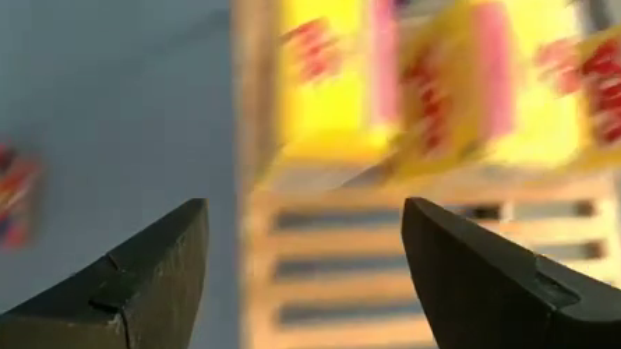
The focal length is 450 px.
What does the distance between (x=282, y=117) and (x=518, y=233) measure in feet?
0.684

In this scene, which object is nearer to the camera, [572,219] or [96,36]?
[572,219]

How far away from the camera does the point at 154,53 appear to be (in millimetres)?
455

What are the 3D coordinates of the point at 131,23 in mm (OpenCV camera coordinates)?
(-188, -159, 455)

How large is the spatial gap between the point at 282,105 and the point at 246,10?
0.152 metres

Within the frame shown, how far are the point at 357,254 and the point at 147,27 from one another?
1.094ft

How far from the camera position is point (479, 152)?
0.605ft

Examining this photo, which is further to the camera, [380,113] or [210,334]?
[210,334]

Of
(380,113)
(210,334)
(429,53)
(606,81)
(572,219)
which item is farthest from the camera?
(210,334)

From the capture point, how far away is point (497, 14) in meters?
0.185

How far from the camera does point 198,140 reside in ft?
1.473

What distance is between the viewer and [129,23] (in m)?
0.455

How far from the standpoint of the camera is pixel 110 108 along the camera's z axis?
43.5 cm

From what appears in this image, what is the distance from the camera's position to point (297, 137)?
16.3 cm

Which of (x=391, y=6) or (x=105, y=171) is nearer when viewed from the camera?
(x=391, y=6)

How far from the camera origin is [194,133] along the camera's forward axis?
0.449m

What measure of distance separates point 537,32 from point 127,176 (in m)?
0.363

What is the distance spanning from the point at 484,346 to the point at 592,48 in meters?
0.248

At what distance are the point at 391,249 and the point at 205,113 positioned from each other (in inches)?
9.96

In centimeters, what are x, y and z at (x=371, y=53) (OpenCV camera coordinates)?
(2.3, -4.5, 17.0)

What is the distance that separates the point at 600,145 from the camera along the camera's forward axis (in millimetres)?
259

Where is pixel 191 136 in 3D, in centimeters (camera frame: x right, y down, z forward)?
(-12.0, -3.9, 44.8)

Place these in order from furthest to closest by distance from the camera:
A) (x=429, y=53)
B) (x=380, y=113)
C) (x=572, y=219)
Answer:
(x=572, y=219), (x=429, y=53), (x=380, y=113)
